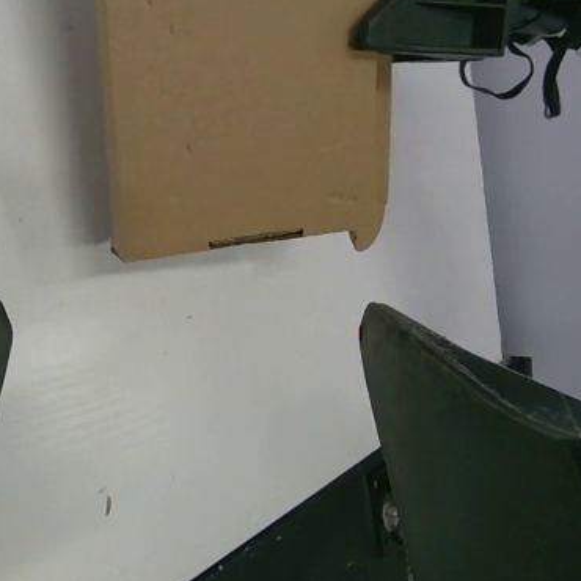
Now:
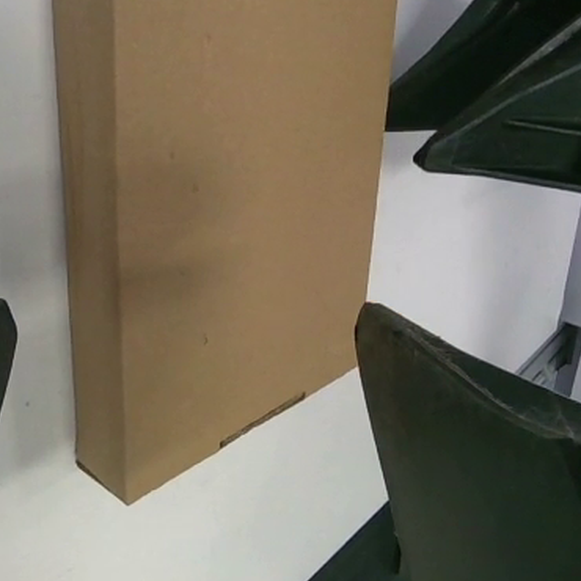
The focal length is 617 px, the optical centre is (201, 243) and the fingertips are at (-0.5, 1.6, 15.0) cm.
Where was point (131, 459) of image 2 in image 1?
[121, 226]
